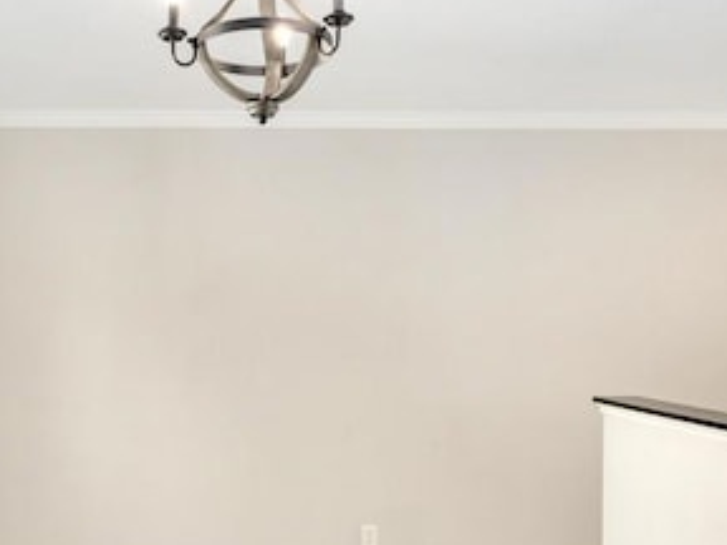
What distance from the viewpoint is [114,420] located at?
13.5ft

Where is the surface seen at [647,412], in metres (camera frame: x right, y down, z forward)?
(0.97, 0.50, 3.06)

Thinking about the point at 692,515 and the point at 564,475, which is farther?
the point at 564,475

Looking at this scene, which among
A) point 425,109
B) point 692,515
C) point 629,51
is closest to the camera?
point 692,515

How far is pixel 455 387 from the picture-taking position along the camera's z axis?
14.4ft

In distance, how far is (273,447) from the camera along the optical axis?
424 cm

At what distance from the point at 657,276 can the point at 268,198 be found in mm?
2026

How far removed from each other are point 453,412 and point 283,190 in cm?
143

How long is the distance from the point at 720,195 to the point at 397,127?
1.68 meters

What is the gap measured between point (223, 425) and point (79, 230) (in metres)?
1.24

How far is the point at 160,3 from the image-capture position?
2.92 meters

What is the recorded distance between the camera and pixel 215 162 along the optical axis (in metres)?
4.31

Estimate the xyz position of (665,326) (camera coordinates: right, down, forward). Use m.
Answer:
(1.51, 0.30, 4.56)

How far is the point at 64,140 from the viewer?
13.8ft

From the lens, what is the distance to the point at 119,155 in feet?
13.9

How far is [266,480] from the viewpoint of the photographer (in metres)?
4.22

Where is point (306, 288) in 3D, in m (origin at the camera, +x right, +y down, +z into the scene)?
(-0.30, 0.09, 4.33)

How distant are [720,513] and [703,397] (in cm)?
204

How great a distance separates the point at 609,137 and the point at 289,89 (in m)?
2.93

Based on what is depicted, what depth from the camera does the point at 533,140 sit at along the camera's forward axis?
4.57 meters

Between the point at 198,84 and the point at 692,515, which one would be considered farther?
the point at 198,84

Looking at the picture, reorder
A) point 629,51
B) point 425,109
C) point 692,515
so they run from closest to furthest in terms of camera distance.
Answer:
point 692,515
point 629,51
point 425,109
